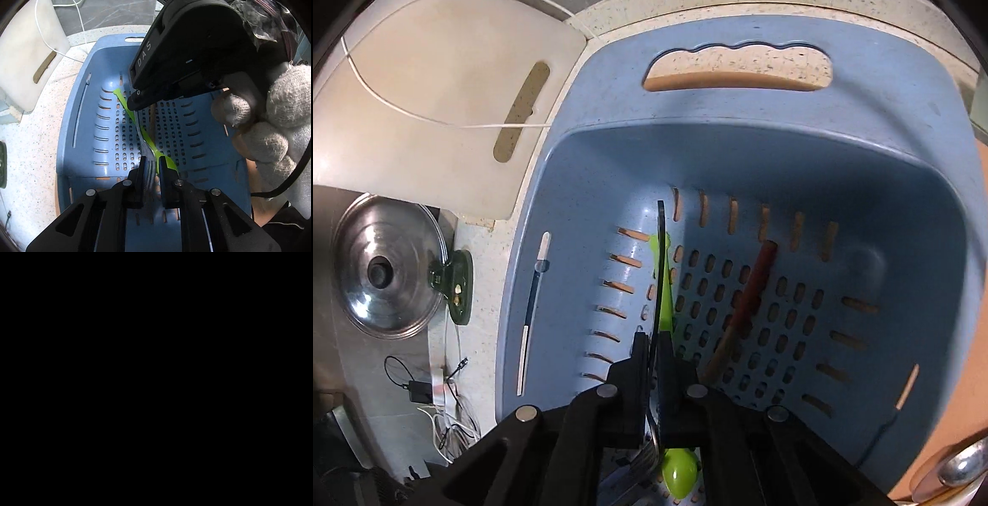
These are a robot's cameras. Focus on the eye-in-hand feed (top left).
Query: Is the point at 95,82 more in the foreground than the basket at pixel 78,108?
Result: Nope.
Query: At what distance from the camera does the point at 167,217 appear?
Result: I'd estimate 12.7 cm.
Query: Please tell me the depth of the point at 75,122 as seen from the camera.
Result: Its depth is about 10.5 cm.
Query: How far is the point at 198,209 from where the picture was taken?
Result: It's roughly 5.2 cm from the lens.
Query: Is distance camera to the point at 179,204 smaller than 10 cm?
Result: Yep.
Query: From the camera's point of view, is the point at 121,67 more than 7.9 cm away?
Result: Yep.
